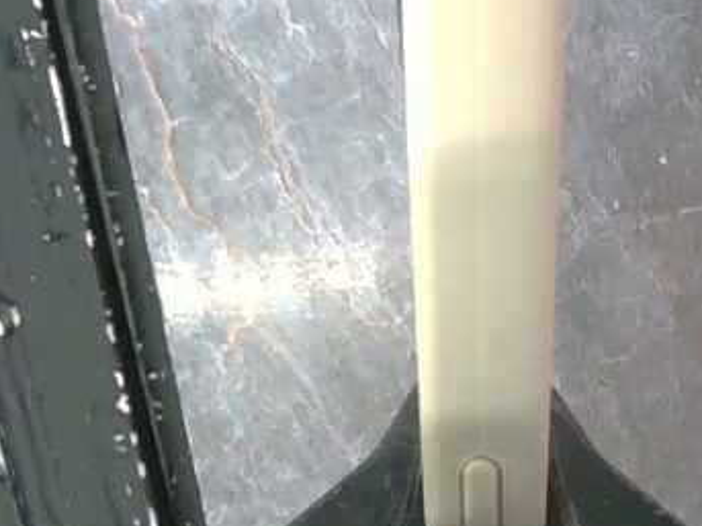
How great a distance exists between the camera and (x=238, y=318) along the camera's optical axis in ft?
1.29

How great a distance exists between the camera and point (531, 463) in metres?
0.08

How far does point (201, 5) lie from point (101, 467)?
209 millimetres

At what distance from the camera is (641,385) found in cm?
37.1

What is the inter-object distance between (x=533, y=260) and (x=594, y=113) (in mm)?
297

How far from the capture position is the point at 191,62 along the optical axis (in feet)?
1.22

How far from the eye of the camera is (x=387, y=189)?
37.0cm

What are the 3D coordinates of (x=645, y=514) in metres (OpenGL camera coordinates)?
(0.030, -0.026, -0.085)

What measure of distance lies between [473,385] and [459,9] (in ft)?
0.10

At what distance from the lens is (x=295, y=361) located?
0.39 metres

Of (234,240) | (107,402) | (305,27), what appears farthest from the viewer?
(107,402)

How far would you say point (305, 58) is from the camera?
36.4 cm

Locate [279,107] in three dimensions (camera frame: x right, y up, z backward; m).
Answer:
(-0.027, 0.063, -0.370)

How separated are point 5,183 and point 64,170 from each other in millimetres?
26

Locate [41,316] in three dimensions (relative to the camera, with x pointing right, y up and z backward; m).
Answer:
(-0.131, -0.024, -0.407)

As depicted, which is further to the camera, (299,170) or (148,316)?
(148,316)

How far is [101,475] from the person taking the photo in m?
0.42

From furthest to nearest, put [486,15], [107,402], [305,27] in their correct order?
1. [107,402]
2. [305,27]
3. [486,15]

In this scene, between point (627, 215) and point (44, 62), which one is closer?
point (627, 215)

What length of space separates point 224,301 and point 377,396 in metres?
0.08

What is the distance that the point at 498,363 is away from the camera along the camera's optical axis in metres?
0.07

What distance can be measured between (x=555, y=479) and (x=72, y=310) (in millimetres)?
340

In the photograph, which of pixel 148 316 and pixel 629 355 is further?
pixel 148 316
